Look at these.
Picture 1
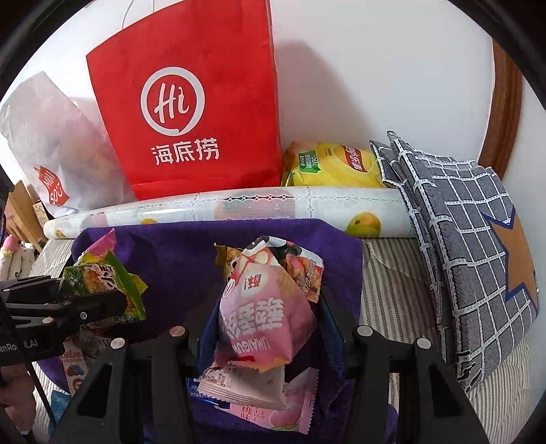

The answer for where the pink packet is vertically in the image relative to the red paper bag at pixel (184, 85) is down.
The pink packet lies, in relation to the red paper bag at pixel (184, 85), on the right side of it in the image.
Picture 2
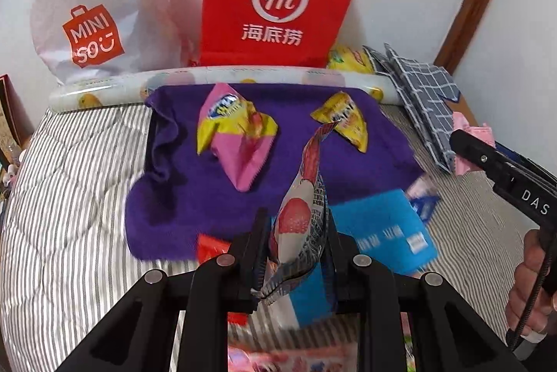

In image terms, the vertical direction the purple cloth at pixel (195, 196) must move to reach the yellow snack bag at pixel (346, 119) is up.
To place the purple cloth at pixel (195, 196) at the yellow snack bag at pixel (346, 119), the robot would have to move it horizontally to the right in the image.
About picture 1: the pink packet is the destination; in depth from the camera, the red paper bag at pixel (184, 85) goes closer
